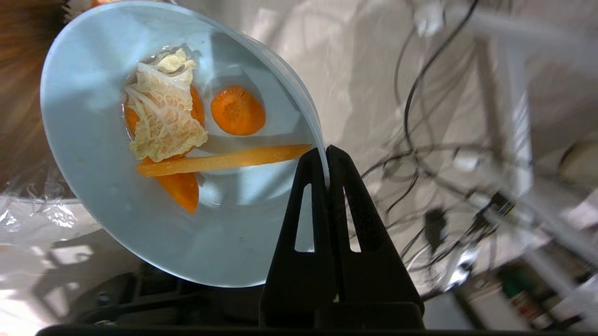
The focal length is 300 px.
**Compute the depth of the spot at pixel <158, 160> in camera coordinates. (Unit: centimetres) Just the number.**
14

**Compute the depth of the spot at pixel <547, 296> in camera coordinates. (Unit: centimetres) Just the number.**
104

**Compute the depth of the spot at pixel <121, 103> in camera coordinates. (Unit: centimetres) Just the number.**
14

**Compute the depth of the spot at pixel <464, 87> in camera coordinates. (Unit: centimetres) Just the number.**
57

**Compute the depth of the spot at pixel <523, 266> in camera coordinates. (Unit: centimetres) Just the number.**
111

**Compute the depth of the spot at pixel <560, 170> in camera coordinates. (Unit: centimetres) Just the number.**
78

